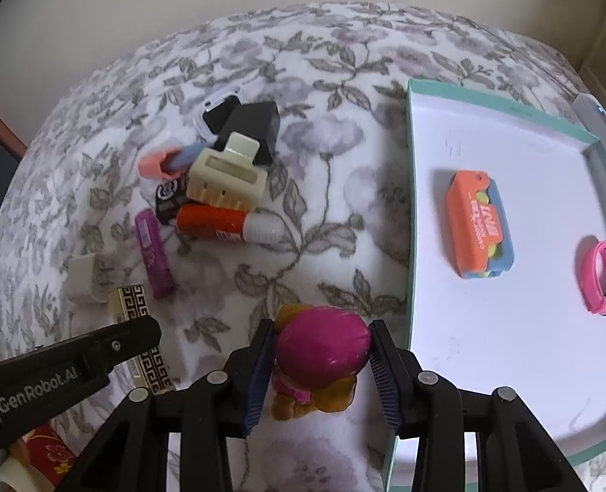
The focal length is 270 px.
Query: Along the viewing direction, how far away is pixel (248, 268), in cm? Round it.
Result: The camera is 18 centimetres from pixel (248, 268).
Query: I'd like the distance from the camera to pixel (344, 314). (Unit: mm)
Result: I'd say 100 millimetres.
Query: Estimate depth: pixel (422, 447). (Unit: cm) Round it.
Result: 5 centimetres or so.
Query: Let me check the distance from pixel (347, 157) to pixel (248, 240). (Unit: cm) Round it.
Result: Just about 10 centimetres.
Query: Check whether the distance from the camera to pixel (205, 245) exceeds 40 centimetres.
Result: no
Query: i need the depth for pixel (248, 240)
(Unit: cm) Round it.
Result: Looks like 17 centimetres.
